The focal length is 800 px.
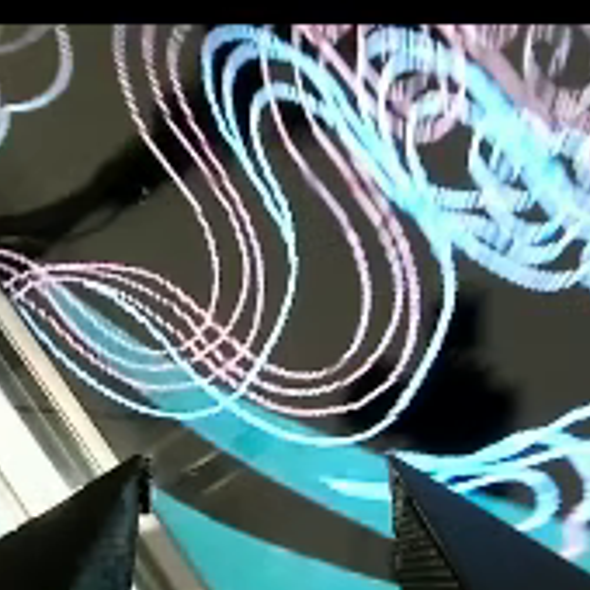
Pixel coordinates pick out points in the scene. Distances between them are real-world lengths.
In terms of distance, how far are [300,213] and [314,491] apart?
0.14 meters

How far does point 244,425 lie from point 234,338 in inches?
1.79

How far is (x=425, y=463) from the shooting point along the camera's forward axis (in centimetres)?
39.1

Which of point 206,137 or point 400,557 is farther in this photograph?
point 206,137

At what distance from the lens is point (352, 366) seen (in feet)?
1.30

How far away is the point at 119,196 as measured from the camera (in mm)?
418

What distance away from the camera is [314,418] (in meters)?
0.40

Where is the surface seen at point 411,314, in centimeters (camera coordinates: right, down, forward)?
(5.6, 0.9, 39.1)

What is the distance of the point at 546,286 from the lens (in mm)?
378

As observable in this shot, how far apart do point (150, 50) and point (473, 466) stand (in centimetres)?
26.3

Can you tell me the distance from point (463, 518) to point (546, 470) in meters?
0.27

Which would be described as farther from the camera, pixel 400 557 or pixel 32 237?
pixel 32 237

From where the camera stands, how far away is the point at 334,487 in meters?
0.40

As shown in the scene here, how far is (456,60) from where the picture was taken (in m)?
0.38

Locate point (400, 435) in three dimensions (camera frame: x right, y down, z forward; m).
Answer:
(0.052, 0.070, 0.394)

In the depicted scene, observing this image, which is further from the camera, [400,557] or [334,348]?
[334,348]

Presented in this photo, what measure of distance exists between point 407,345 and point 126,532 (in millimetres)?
264

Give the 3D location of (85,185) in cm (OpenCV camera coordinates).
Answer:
(-11.1, -5.8, 42.1)

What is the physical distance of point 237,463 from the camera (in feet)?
1.34

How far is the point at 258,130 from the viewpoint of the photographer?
0.40 m

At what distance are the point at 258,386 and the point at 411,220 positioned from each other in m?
0.11
